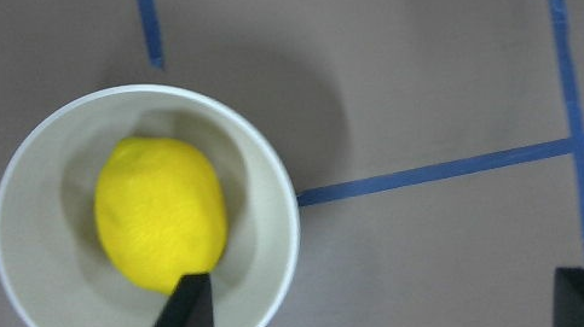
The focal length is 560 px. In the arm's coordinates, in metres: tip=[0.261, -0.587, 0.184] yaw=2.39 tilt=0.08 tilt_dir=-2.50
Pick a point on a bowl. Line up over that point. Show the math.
Bowl: at (62, 282)
Going straight down, the gripper lands at: (353, 164)
Gap right in the picture: about -0.161 m
Gap up in the picture: about -0.053 m
Picture right, in the arm's axes = (cos(yaw), sin(yaw)) = (cos(2.39), sin(2.39)) = (-0.731, 0.683)
Picture up, in the arm's axes = (-sin(yaw), cos(yaw)) = (-0.683, -0.731)
Move = gap right * picture right + gap up * picture up = -0.161 * (-0.731, 0.683) + (-0.053) * (-0.683, -0.731) = (0.154, -0.071) m
Goal = tip + move = (0.261, -0.587) + (0.154, -0.071) = (0.415, -0.658) m
Distance to move = sqrt(0.154^2 + (-0.071)^2) = 0.170 m
Lined up already (within 0.02 m)? 0.170 >= 0.02, so no
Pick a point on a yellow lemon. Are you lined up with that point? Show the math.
Yellow lemon: at (158, 206)
Going straight down, the gripper lands at: (353, 164)
Gap right in the picture: about -0.103 m
Gap up in the picture: about -0.009 m
Picture right, in the arm's axes = (cos(yaw), sin(yaw)) = (cos(2.39), sin(2.39)) = (-0.731, 0.683)
Picture up, in the arm's axes = (-sin(yaw), cos(yaw)) = (-0.683, -0.731)
Move = gap right * picture right + gap up * picture up = -0.103 * (-0.731, 0.683) + (-0.009) * (-0.683, -0.731) = (0.081, -0.064) m
Goal = tip + move = (0.261, -0.587) + (0.081, -0.064) = (0.342, -0.651) m
Distance to move = sqrt(0.081^2 + (-0.064)^2) = 0.103 m
Lined up (within 0.02 m)? 0.103 >= 0.02, so no
